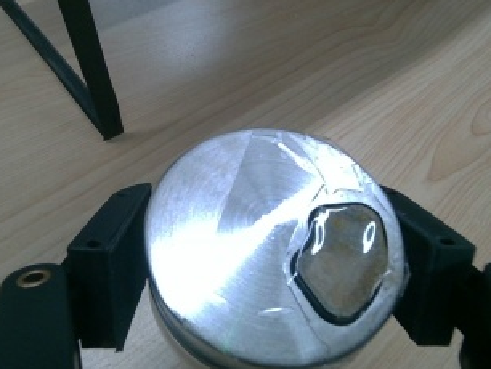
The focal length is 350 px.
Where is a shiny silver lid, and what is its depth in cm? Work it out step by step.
Location: (276, 262)
Edges: (148, 256), (402, 247)
Size in the image = √((402 − 148)² + (256 − 247)²) = 254 px
Real size ≈ 5.6 cm
Depth = focal length × real size / size in the image = 350 × 5.6 / 254 = 7.7 cm
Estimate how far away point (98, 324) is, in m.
0.08
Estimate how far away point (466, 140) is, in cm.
34.5
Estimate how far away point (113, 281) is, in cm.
7.4
